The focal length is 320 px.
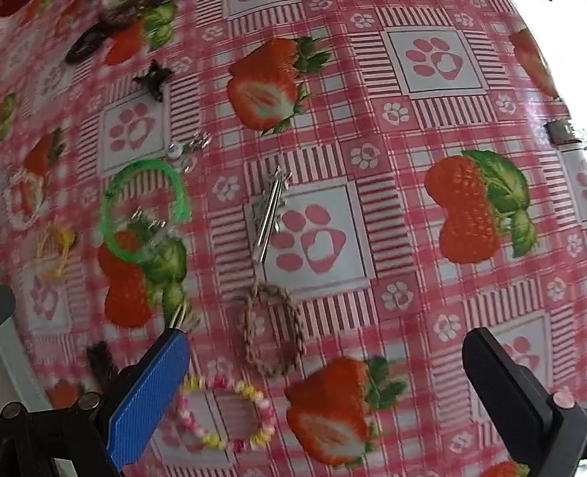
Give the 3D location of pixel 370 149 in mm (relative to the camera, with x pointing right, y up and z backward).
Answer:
(52, 61, -211)

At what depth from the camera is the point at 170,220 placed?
0.743ft

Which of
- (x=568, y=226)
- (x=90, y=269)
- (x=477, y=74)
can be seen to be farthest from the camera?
(x=90, y=269)

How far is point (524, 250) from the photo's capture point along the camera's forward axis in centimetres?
19.1

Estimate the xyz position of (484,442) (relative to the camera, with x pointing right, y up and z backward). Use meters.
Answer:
(0.141, -0.157, -0.178)

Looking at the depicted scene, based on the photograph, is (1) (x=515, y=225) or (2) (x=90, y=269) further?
(2) (x=90, y=269)

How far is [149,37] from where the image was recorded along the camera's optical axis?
253 mm

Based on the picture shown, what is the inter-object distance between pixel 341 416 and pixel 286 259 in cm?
11.4

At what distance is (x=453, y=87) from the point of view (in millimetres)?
209

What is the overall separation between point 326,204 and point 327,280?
0.05 m

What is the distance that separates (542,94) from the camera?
0.656ft

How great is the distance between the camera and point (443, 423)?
185 millimetres

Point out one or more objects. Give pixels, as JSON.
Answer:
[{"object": "pink-and-yellow bead bracelet", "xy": [227, 416]}]

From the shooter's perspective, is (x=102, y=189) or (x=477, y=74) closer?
(x=477, y=74)

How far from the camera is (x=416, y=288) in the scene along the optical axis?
0.20m

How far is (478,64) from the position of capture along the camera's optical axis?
0.683ft

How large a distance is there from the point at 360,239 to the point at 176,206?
0.417 feet

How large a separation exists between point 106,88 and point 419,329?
341 mm
